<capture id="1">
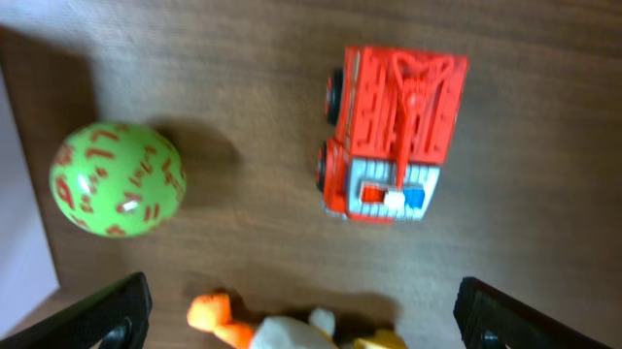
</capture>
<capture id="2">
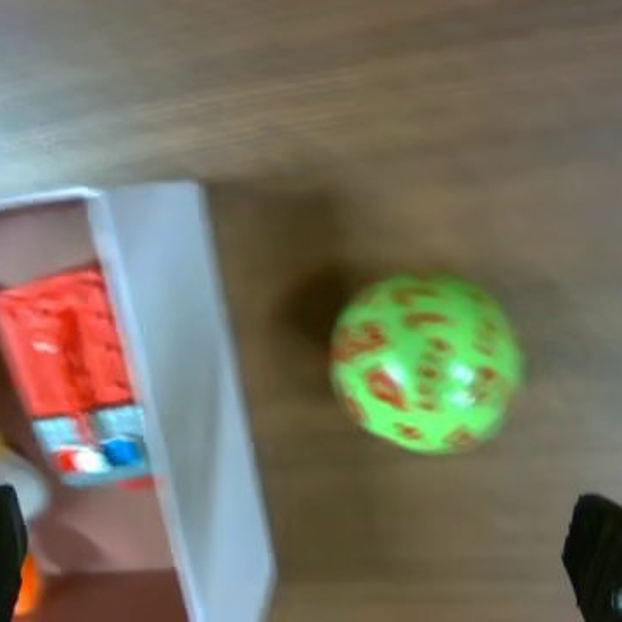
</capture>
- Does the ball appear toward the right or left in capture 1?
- Left
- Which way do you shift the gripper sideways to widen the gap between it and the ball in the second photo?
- Left
